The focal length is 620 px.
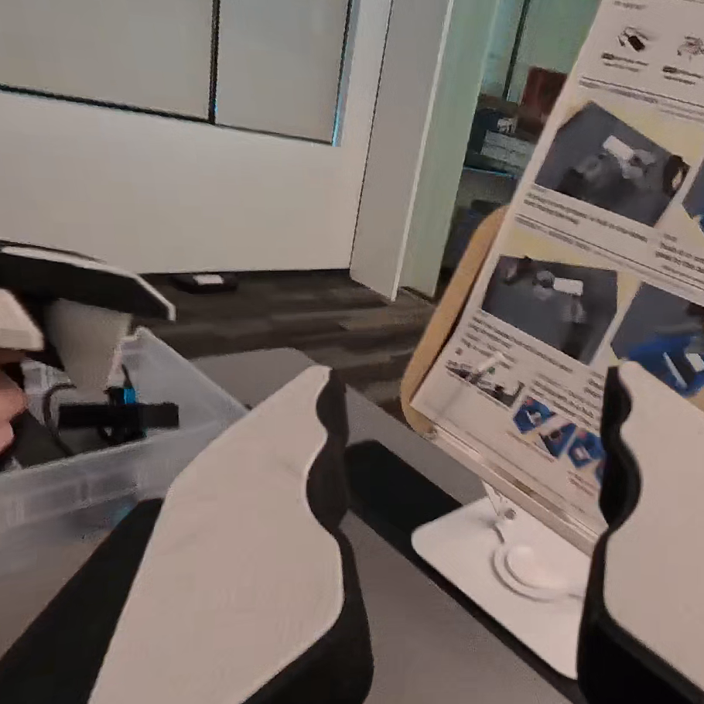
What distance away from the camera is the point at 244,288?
3.484 m

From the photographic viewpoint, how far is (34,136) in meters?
2.834

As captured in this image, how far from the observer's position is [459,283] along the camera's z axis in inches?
23.12

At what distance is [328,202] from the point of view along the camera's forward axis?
376.2 centimetres

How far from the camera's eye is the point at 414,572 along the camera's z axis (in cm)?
58.0

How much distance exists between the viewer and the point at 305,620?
73 mm

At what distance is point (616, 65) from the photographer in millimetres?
499

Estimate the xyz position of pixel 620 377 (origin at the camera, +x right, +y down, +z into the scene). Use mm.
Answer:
(52, 5, 111)

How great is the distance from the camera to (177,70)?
3.095 m

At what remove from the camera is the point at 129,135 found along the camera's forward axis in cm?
303.3
